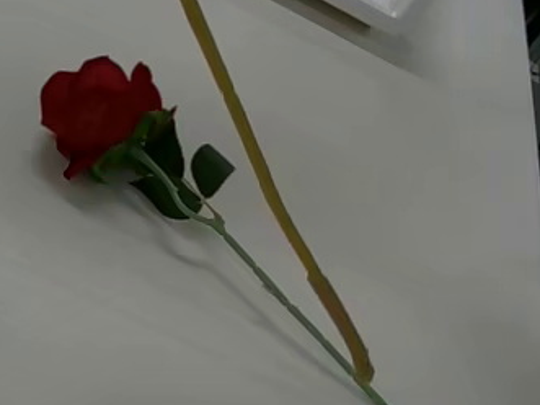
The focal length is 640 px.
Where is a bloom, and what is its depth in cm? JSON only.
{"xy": [84, 115], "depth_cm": 41.9}
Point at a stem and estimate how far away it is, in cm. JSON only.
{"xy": [217, 224], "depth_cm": 43.1}
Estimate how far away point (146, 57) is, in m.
0.55
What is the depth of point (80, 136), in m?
0.42
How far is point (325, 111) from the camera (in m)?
0.60
